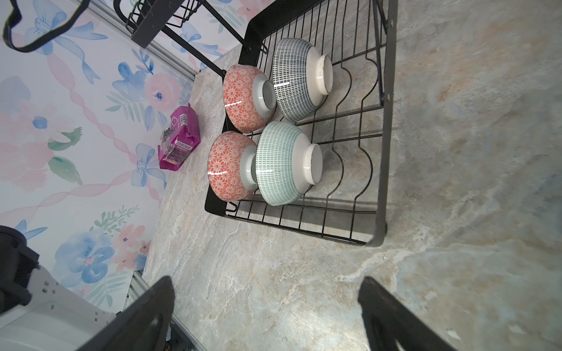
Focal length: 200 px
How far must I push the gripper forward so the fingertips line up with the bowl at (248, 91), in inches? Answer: 11.7 in
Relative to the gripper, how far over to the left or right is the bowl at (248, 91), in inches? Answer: Left 1.5 in
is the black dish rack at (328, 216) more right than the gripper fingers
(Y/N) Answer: Y
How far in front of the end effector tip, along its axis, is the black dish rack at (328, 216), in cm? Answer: 16.7 cm
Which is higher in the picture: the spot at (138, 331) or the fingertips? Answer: The fingertips
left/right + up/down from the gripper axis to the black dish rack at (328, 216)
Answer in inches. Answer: Right 3.3 in and down 3.4 in
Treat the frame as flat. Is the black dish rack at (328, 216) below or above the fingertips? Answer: Above
